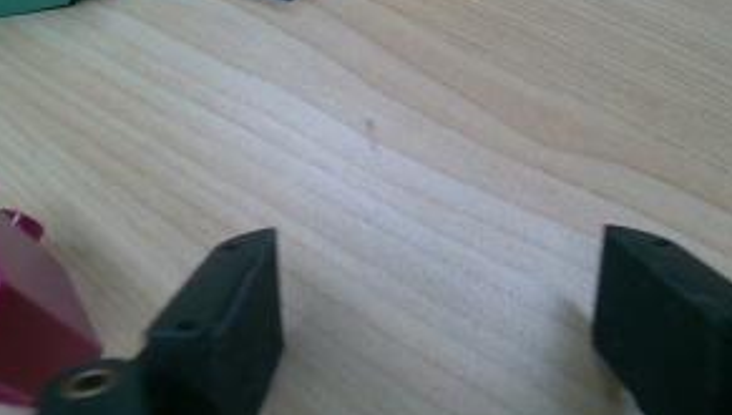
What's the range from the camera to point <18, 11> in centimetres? ~16.1 centimeters
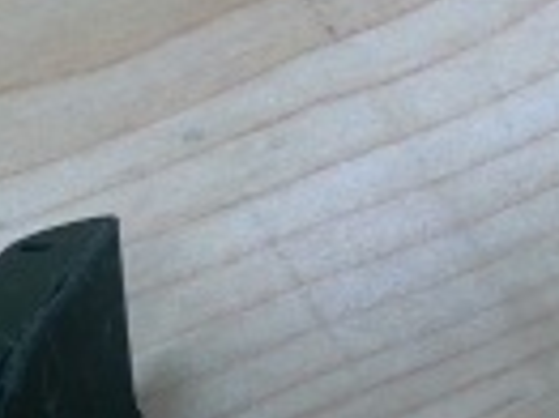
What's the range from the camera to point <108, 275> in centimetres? ~9.3 centimeters
